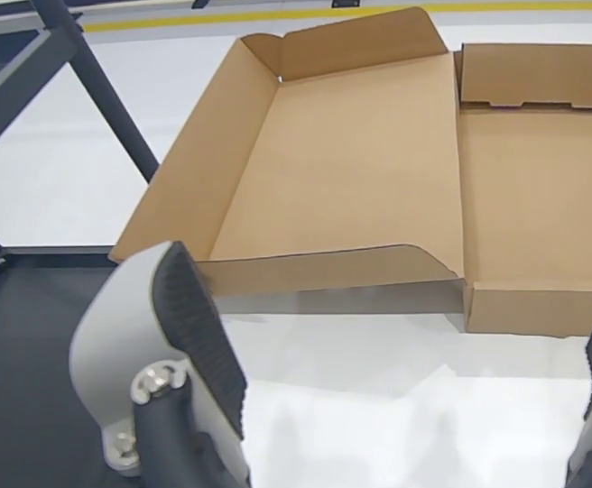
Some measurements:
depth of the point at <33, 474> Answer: It's roughly 52.0 centimeters from the lens.
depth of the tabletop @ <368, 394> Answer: It's roughly 30.2 centimeters from the lens.
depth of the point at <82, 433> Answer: It's roughly 53.6 centimeters from the lens.
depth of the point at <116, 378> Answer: It's roughly 9.2 centimeters from the lens.
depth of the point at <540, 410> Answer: It's roughly 26.7 centimeters from the lens.
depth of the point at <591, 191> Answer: It's roughly 37.2 centimeters from the lens.
